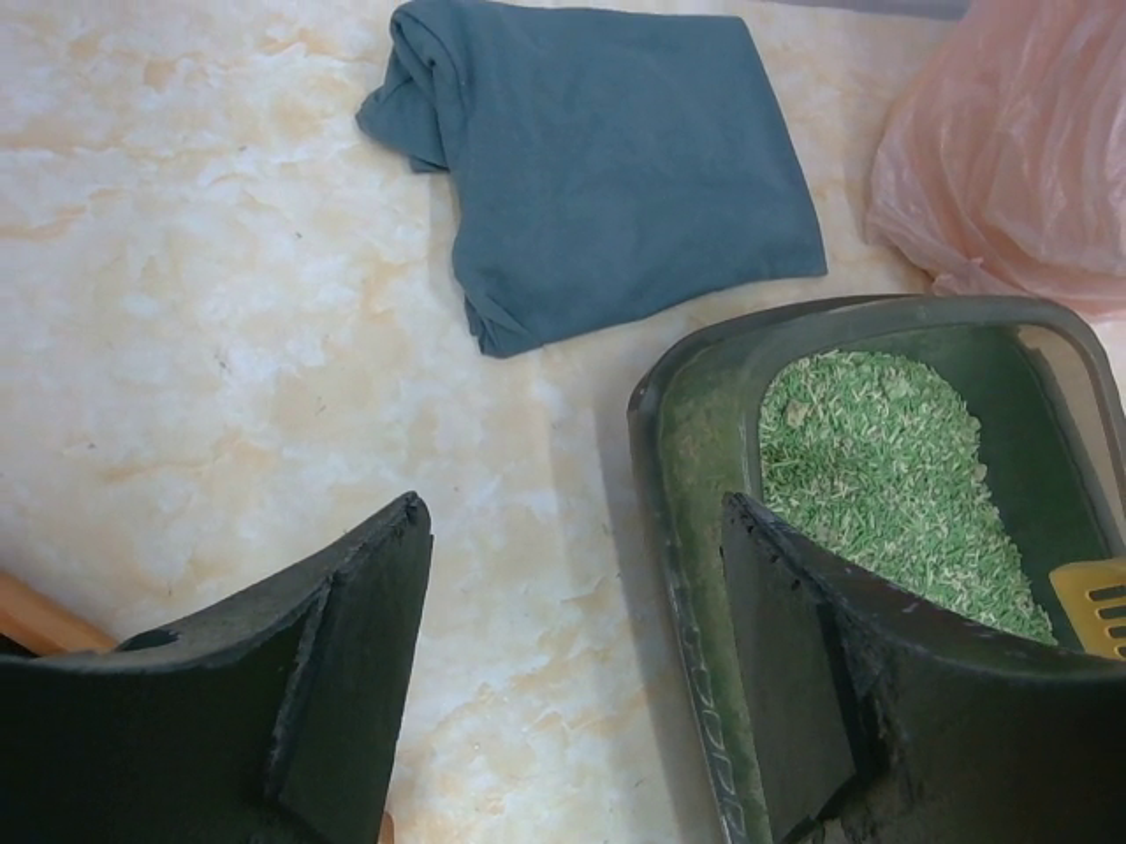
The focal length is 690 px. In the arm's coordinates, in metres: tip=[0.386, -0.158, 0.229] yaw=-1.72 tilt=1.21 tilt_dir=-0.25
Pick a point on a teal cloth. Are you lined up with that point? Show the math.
Teal cloth: pixel (616, 150)
Where the gripper would land if it went straight down: (478, 590)
Error right in the picture ≈ 0.065 m
Error up in the picture ≈ 0.245 m
Picture right, in the arm's axes = (cos(yaw), sin(yaw)) = (cos(-1.72), sin(-1.72)) = (-0.149, -0.989)
Picture up, in the arm's axes = (-sin(yaw), cos(yaw)) = (0.989, -0.149)
Move = error right × picture right + error up × picture up = 0.065 × (-0.149, -0.989) + 0.245 × (0.989, -0.149) = (0.233, -0.101) m
Goal = tip + move = (0.386, -0.158) + (0.233, -0.101) = (0.619, -0.259) m
Distance to move = √(0.233² + (-0.101)²) = 0.254 m
Lined up (within 0.02 m)? 0.254 ≥ 0.02, so no
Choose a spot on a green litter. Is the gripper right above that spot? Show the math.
Green litter: pixel (873, 470)
Where the gripper would land if it went straight down: (478, 590)
Error right in the picture ≈ 0.222 m
Error up in the picture ≈ 0.069 m
Picture right, in the arm's axes = (cos(yaw), sin(yaw)) = (cos(-1.72), sin(-1.72)) = (-0.149, -0.989)
Picture up, in the arm's axes = (-sin(yaw), cos(yaw)) = (0.989, -0.149)
Move = error right × picture right + error up × picture up = 0.222 × (-0.149, -0.989) + 0.069 × (0.989, -0.149) = (0.035, -0.230) m
Goal = tip + move = (0.386, -0.158) + (0.035, -0.230) = (0.421, -0.388) m
Distance to move = √(0.035² + (-0.230)²) = 0.233 m
Lined up (within 0.02 m)? 0.233 ≥ 0.02, so no
